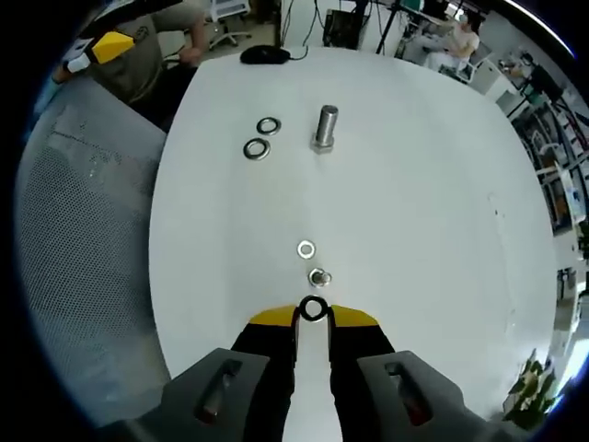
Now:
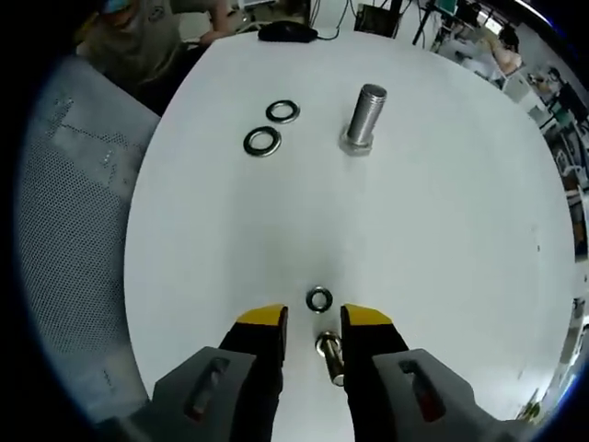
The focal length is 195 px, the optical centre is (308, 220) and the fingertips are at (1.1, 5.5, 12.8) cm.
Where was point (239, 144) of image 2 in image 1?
[240, 151]
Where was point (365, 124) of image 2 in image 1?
[326, 132]
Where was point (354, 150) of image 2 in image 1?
[321, 149]
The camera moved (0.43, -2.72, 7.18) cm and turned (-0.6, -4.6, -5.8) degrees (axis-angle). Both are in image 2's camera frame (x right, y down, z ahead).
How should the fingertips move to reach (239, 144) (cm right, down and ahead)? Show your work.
In image 1: (240, 151)
Lens distortion: small
Without the rotation = (240, 151) rotated by (0.6, 4.6, 5.8) degrees = (264, 145)
Shift in x = 264 - 239 = 25 px
Pixels from centre = 264 - 308 = -44 px
Depth = (focal length * move right - pixels from centre * move ahead) / shift = (195 * 0.43 - (-44) * 7.18) / 25 = (83.85 - (-315.92)) / 25 = 399.77 / 25 = 16.0 cm
Right of the camera ~ -6.2 cm
Down from the camera ~ -6.9 cm
Offset = (right, down, depth) - fingertips = (-6.2, -6.9, 16.0) - (1.1, 5.5, 12.8) = (-7.3, -12.4, 3.2) cm
Would the fingertips close on that exact spot? no
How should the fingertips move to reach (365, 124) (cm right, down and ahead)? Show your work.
In image 1: (326, 132)
Lens distortion: too large to triangulate
Depth by eye ~ 13.4 cm
Right of the camera ~ 4.5 cm
Down from the camera ~ -7.4 cm
Offset = (right, down, depth) - fingertips = (4.5, -7.4, 13.4) - (1.1, 5.5, 12.8) = (3.4, -12.9, 0.6) cm
Would the fingertips close on that exact spot? no
